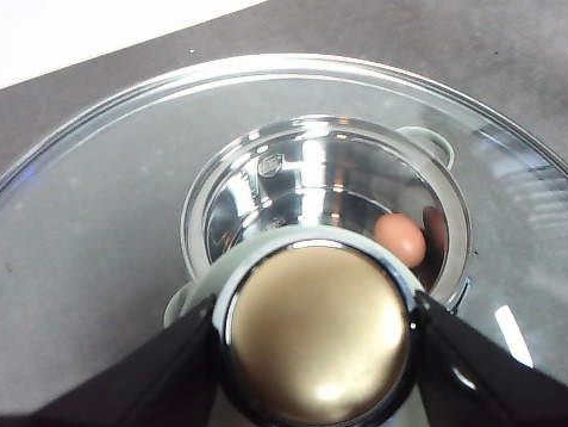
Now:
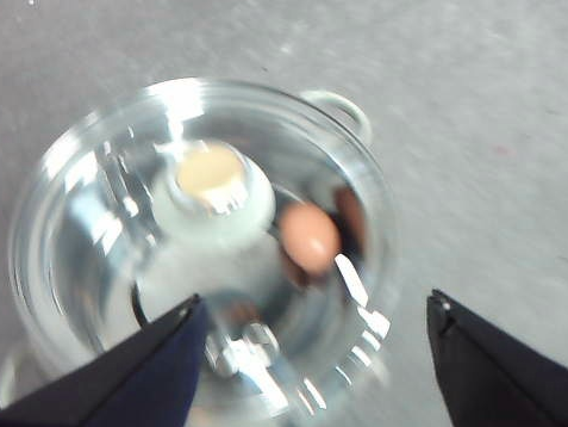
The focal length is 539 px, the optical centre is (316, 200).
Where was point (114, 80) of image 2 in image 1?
[251, 114]
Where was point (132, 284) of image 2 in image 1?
hidden
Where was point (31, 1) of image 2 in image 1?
[192, 50]
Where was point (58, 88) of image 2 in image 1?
[208, 118]
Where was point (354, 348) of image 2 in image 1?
hidden
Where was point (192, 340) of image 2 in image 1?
on the gripper
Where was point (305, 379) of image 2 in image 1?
hidden
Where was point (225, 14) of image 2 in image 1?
hidden
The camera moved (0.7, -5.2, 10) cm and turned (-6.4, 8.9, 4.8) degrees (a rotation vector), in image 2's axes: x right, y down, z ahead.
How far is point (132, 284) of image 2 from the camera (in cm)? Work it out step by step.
Match in image 1: hidden, so can't triangulate
Estimated depth ≈ 42.3 cm
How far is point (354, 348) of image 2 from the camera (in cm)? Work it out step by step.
Match in image 1: hidden, so can't triangulate
Estimated depth ≈ 32.3 cm
